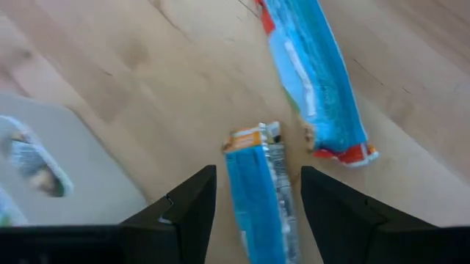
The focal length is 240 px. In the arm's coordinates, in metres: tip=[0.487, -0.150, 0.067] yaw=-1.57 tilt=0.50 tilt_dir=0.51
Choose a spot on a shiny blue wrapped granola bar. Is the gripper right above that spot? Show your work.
Shiny blue wrapped granola bar: pixel (258, 194)
Going straight down, the gripper lands at: (266, 171)
Error right in the picture ≈ -0.005 m
Error up in the picture ≈ -0.013 m
Picture right, in the arm's axes = (cos(yaw), sin(yaw)) = (cos(-1.57), sin(-1.57)) = (0.001, -1.000)
Picture up, in the arm's axes = (-sin(yaw), cos(yaw)) = (1.000, 0.001)
Move = error right × picture right + error up × picture up = -0.005 × (0.001, -1.000) + (-0.013) × (1.000, 0.001) = (-0.013, 0.005) m
Target = tip + move = (0.487, -0.150) + (-0.013, 0.005) = (0.474, -0.145) m
Distance to move = √((-0.013)² + 0.005²) = 0.014 m
Lined up (within 0.02 m)? 0.014 < 0.02, so yes
